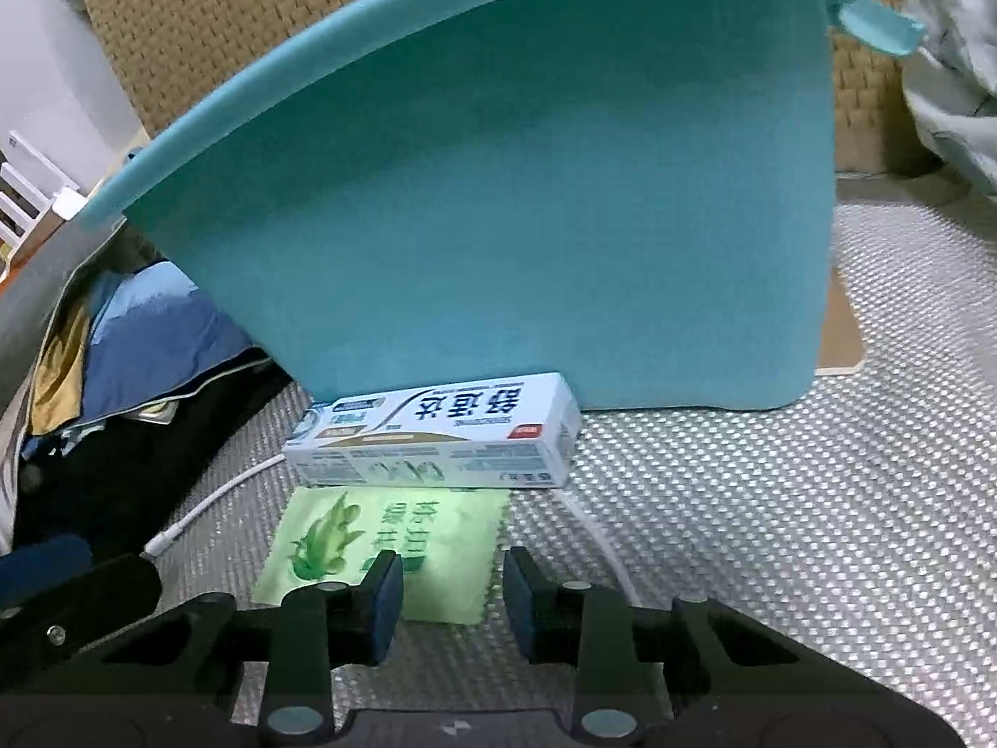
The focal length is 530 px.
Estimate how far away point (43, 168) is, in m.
0.456
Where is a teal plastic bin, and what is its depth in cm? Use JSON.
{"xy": [542, 153], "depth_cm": 10.6}
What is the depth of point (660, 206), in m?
0.109
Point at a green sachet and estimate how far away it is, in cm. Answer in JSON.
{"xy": [332, 533], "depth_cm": 20.7}
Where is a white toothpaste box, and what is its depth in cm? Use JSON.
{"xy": [506, 429], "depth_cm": 16.4}
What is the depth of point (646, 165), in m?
0.101
